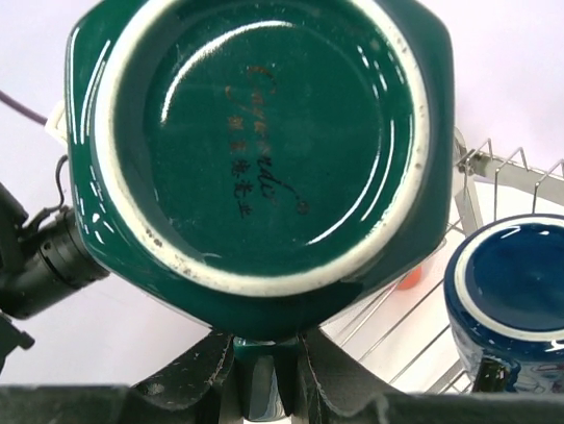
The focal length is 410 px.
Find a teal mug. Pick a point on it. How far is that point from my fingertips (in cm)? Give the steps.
Where the fingertips would meet: at (268, 309), depth ≈ 14.9 cm
Teal mug: at (261, 145), depth ≈ 8.4 cm
Ahead = object depth - fingertip depth = 8.4 - 14.9 = -6.5 cm
Right of the fingertips ≈ 0.0 cm
Down from the fingertips ≈ -4.2 cm
Straight-line distance = √(ahead² + right² + down²) = √((-6.5)² + 0.0² + (-4.2)²) = 7.7 cm
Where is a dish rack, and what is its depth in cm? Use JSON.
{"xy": [386, 325], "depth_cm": 68.4}
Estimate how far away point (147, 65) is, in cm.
8.0
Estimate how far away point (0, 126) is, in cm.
50.8
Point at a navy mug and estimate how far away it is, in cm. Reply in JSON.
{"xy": [527, 285], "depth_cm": 19.2}
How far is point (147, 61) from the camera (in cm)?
8.0
